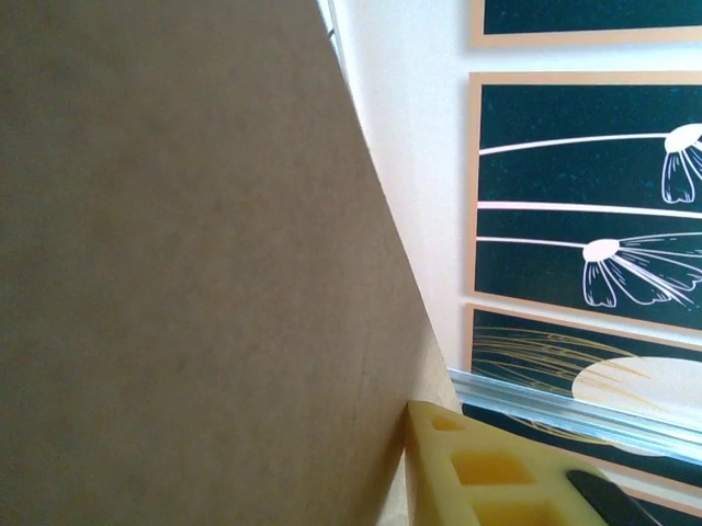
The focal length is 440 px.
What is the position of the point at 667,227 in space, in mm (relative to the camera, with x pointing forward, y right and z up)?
(425, 316, 38)

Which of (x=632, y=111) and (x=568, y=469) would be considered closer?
(x=568, y=469)

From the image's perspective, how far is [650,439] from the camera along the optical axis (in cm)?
69.6

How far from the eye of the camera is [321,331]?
0.065 metres

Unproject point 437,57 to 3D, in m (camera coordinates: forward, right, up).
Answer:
(0.377, 0.077, 0.182)

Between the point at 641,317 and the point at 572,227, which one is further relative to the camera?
the point at 641,317

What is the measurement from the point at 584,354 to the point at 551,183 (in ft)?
1.056

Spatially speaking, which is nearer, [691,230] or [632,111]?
[632,111]

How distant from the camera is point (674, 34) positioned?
1.008ft

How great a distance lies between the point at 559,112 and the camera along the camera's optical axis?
0.377 meters

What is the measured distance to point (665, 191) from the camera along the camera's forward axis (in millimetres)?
397

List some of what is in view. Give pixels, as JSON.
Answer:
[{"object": "paper box", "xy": [188, 275]}]

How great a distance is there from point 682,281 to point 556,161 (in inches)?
8.23

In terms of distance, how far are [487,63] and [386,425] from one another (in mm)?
364

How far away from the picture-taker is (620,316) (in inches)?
21.43

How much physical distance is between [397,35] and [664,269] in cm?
37.2

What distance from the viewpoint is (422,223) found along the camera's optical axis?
1.767ft

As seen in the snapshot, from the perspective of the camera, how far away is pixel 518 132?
40.5 cm
